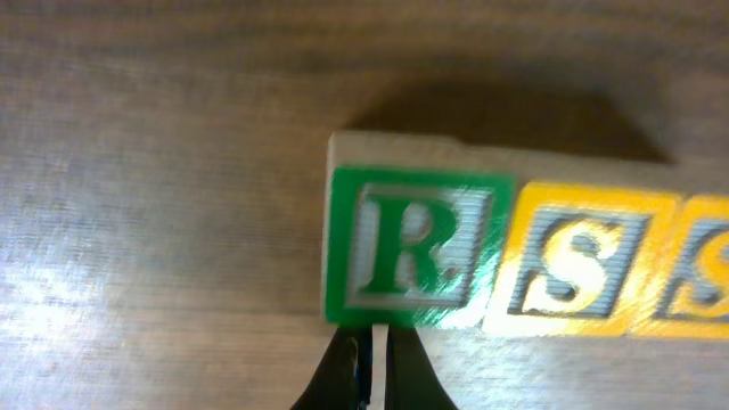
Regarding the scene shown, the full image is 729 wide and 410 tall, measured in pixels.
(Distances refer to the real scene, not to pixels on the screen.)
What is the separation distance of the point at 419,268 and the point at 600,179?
0.04 m

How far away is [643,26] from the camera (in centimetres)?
8.6

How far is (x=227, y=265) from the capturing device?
0.10 m

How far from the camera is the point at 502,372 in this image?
118 mm

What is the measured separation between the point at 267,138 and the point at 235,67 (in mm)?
17

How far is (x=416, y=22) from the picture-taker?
8.1 centimetres

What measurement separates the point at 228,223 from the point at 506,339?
3.50 inches

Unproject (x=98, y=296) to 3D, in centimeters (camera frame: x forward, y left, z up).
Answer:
(9.6, 7.0, -2.4)

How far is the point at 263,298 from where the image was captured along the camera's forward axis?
101mm

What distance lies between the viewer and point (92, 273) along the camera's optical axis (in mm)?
94

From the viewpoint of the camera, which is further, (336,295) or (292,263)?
(292,263)

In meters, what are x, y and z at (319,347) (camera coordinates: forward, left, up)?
(0.108, 0.013, -0.042)

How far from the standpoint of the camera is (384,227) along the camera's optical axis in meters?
0.07

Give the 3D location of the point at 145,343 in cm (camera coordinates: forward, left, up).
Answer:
(10.2, 6.1, -3.8)

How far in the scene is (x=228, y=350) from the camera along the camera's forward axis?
0.347 feet

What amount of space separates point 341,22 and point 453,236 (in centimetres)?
5.2

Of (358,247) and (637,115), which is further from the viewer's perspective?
(637,115)

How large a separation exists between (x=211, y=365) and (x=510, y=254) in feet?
0.29

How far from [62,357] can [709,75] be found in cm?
18.5

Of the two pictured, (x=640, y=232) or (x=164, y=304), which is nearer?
(x=640, y=232)

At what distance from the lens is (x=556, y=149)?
0.09 meters
